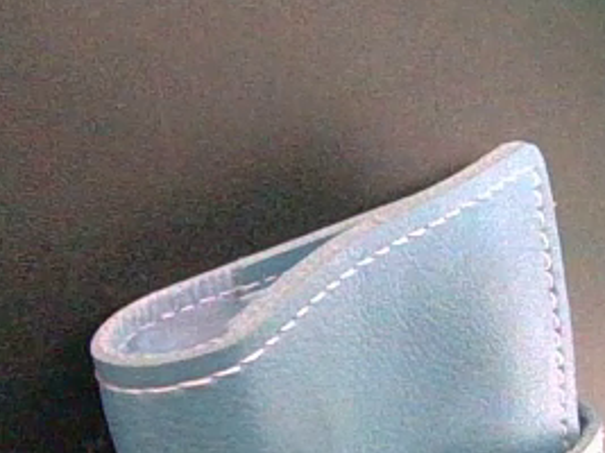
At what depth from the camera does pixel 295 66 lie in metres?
0.110

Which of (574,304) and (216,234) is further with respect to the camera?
(574,304)

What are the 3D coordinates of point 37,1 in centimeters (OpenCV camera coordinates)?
(-2.6, -2.2, 8.4)

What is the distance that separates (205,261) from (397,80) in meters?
0.040

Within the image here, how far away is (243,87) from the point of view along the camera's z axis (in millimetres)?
104

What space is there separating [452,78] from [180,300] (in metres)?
0.061

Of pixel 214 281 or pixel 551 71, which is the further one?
pixel 551 71

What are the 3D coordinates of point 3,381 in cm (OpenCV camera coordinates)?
(-3.0, 1.6, 8.6)

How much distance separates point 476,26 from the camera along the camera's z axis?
13.6 cm

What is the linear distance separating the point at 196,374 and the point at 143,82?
3.3 cm

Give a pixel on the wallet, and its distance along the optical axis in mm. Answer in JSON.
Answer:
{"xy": [390, 345], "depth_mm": 98}

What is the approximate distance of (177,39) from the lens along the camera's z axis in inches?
3.81

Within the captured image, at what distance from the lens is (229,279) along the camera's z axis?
0.096 meters

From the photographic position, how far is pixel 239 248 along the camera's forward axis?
0.351ft

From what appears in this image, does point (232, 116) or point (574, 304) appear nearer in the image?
point (232, 116)

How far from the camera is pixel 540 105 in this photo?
0.498 feet

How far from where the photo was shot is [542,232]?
118mm

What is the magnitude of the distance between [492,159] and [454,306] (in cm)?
1.9
